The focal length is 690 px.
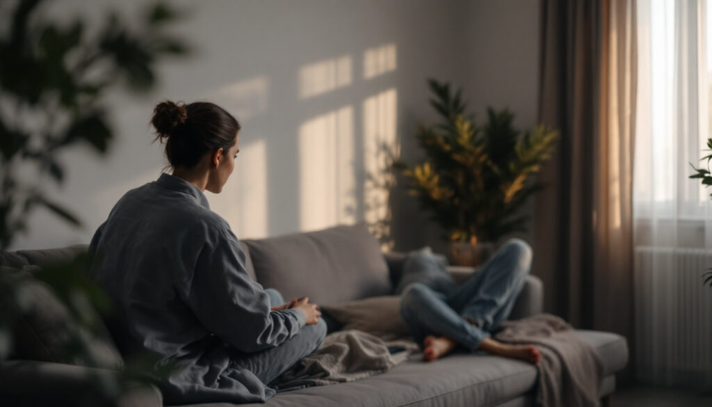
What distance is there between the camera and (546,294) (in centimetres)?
395

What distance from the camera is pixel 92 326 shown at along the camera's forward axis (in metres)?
0.44

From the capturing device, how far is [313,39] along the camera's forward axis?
3.55 meters

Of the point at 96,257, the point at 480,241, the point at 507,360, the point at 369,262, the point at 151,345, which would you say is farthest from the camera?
the point at 480,241

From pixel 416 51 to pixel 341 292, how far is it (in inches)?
75.3

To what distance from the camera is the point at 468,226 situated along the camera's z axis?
3.95 metres

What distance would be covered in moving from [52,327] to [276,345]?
23.9 inches

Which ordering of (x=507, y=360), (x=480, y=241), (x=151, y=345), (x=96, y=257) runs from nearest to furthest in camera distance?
(x=96, y=257) < (x=151, y=345) < (x=507, y=360) < (x=480, y=241)

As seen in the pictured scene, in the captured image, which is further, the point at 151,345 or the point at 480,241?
the point at 480,241

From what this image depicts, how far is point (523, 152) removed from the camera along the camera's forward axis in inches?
147

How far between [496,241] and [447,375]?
180 centimetres

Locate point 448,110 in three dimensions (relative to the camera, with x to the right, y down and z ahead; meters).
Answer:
(0.53, -0.54, 3.99)

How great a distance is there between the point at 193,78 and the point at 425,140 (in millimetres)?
1534

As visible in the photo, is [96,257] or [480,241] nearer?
[96,257]

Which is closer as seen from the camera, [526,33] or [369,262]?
[369,262]

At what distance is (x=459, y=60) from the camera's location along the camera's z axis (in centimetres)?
454

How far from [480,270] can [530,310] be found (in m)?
0.28

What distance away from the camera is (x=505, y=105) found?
4.33 metres

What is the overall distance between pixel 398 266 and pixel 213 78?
4.00 feet

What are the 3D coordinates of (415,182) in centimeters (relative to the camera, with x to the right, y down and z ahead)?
(34, -12, 392)

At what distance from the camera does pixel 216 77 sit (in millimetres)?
3025

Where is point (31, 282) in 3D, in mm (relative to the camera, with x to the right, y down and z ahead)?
(-696, 169, 1484)

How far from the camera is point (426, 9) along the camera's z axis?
14.2ft
